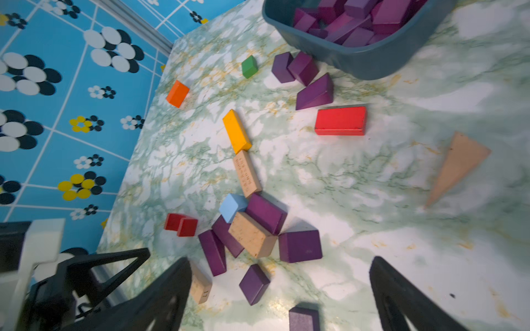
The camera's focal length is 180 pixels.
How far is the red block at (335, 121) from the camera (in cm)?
21.3
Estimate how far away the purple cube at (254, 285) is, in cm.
23.0
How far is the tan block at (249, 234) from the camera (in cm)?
23.1
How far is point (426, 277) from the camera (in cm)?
16.2
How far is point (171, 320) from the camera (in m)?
0.080
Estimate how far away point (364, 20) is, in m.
0.226
